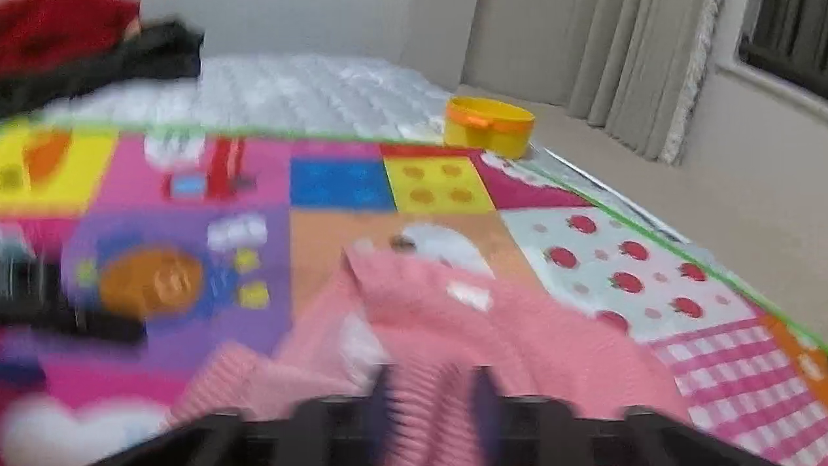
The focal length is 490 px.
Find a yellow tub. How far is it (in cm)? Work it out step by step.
Position in the image: (484, 124)
Endpoints: (445, 116), (530, 135)
Size in pixels = √((530 − 445)² + (135 − 116)²) = 87 px
Actual size ≈ 11.4 cm
Distance = focal length × actual size ÷ size in pixels = 490 × 11.4 ÷ 87 = 64.2 cm
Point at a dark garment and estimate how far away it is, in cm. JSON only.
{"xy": [165, 50], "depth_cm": 77.9}
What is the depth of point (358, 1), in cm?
119.3
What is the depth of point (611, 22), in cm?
140.2
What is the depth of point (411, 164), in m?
0.52
